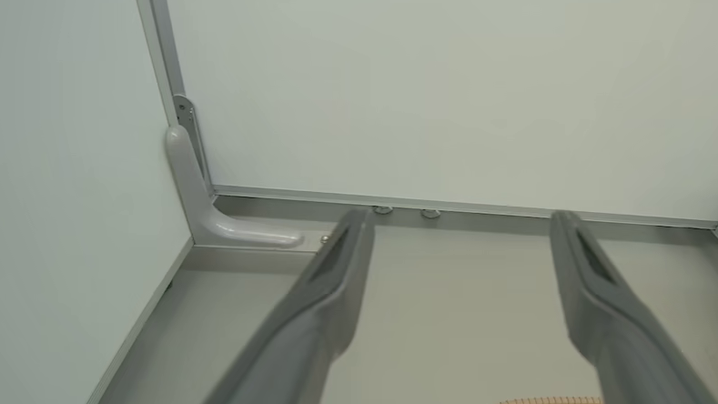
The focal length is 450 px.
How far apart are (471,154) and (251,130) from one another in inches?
14.78

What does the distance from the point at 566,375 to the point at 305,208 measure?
22.68 inches

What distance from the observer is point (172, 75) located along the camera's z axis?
755 mm

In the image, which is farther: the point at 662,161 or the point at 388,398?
the point at 662,161

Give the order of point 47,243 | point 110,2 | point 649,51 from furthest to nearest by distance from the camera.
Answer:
point 649,51
point 110,2
point 47,243

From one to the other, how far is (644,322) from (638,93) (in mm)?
731

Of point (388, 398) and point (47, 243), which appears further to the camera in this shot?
point (388, 398)

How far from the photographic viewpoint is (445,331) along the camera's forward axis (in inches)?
26.60

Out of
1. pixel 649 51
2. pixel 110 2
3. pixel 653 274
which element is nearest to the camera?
pixel 110 2

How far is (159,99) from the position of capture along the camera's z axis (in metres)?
0.643

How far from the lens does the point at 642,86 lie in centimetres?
64.3

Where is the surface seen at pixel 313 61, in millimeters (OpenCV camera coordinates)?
(-65, -214, 716)

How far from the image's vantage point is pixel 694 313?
2.184 ft

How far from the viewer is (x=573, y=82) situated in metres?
0.660

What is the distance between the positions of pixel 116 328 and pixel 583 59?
0.726 metres

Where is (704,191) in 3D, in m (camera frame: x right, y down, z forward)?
(0.647, -0.025, 0.722)

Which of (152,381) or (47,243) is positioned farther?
(152,381)

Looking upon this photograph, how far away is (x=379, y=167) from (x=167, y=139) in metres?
0.324

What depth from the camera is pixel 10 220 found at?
0.410 metres

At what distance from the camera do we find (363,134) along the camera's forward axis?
77.0cm

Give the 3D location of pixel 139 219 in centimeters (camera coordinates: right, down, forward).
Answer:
(-26.6, 2.4, 60.4)

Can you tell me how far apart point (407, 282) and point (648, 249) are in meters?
0.510

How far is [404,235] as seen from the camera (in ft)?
2.880
